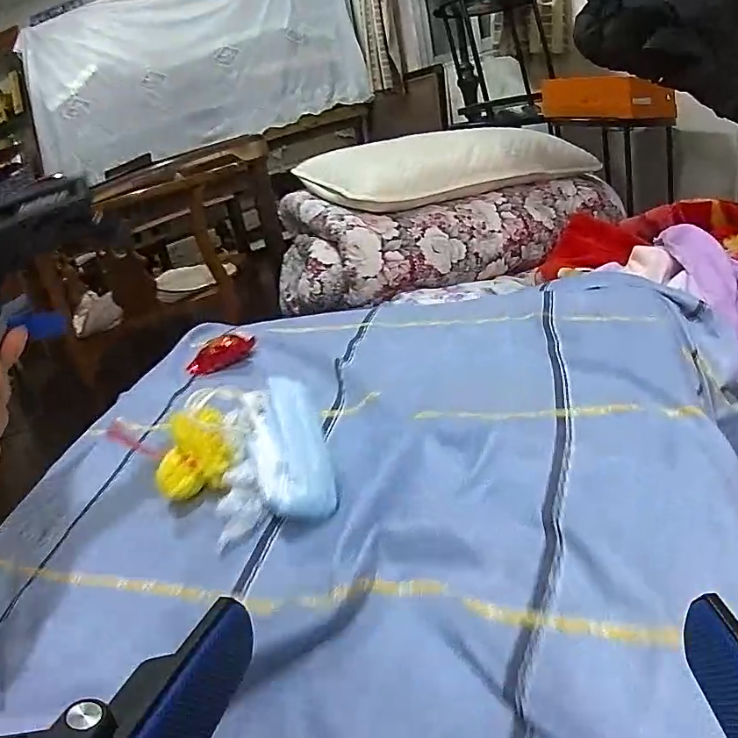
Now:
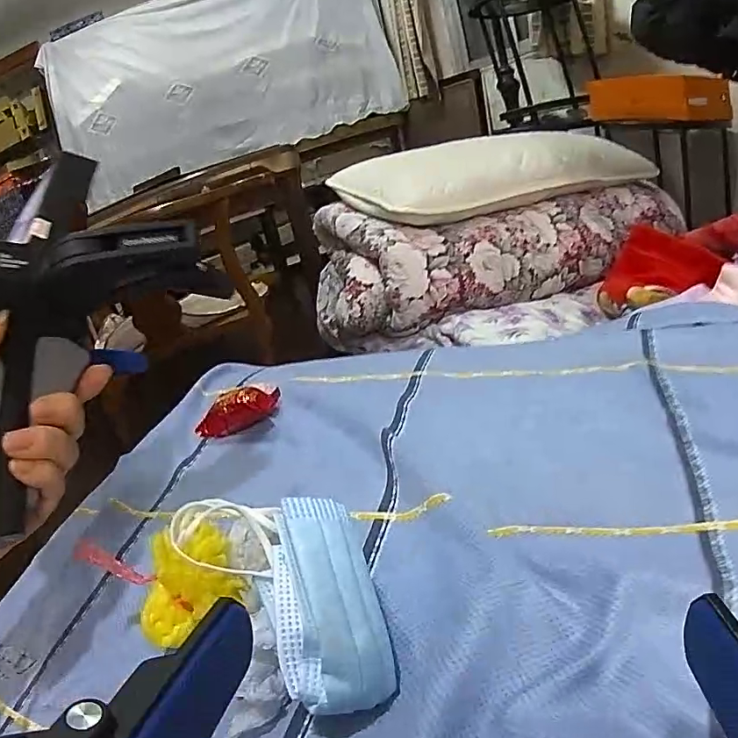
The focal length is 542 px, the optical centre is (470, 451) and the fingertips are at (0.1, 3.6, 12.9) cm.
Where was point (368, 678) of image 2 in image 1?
[319, 492]
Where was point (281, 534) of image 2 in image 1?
[266, 406]
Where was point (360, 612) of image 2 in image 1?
[317, 456]
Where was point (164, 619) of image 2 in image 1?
[174, 474]
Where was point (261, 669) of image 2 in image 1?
[245, 495]
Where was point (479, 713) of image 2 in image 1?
[392, 511]
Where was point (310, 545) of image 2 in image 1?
[286, 413]
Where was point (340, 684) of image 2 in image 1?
[299, 490]
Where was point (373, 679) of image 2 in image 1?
[322, 494]
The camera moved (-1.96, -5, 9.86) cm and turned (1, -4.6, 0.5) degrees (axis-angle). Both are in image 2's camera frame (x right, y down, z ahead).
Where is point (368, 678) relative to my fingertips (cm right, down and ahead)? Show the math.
Match in image 1: (319, 492)
Lens distortion: too large to triangulate
Estimated depth: about 16.4 cm
Right of the camera: about -3.4 cm
Down from the camera: about 7.4 cm
Offset = (right, down, depth) - fingertips = (-3.4, 7.4, 16.4) - (0.1, 3.6, 12.9) = (-3.5, 3.8, 3.5) cm
If I closed now, would that point be between the fingertips? no
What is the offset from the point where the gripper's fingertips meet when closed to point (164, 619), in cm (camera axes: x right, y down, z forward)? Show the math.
Match in image 1: (174, 474)
Lens distortion: too large to triangulate
Estimated depth: about 19.0 cm
Right of the camera: about -12.6 cm
Down from the camera: about 7.0 cm
Offset = (right, down, depth) - fingertips = (-12.6, 7.0, 19.0) - (0.1, 3.6, 12.9) = (-12.7, 3.4, 6.1) cm
If I closed now, would that point be between the fingertips? no
